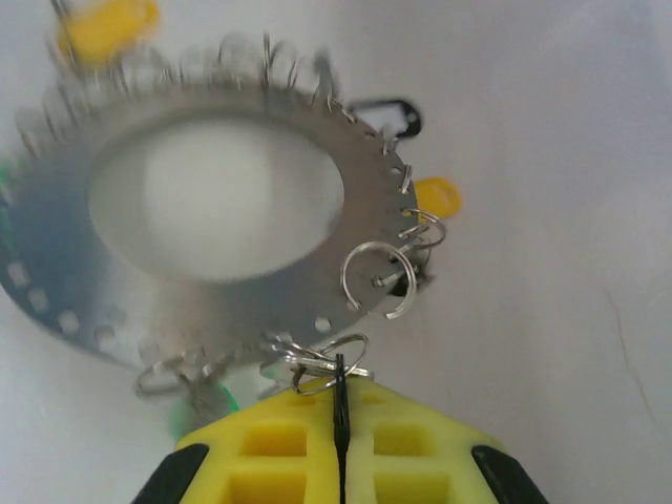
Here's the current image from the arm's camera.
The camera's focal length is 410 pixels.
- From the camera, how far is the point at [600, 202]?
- It's roughly 246 mm from the lens.
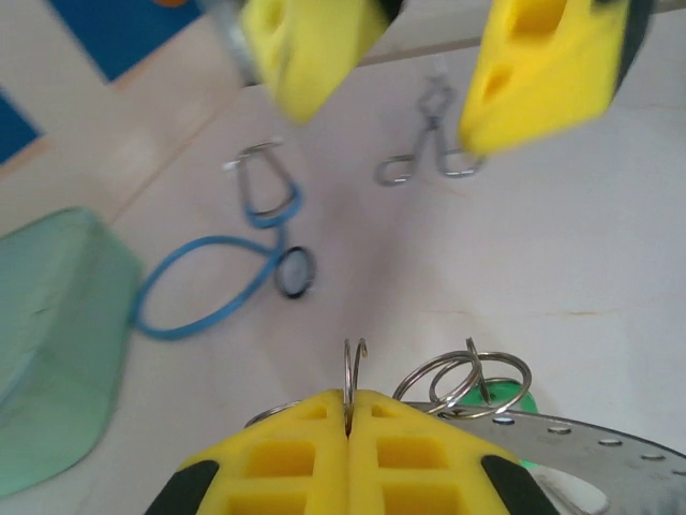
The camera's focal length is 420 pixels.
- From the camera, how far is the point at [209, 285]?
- It's roughly 417 mm from the lens.
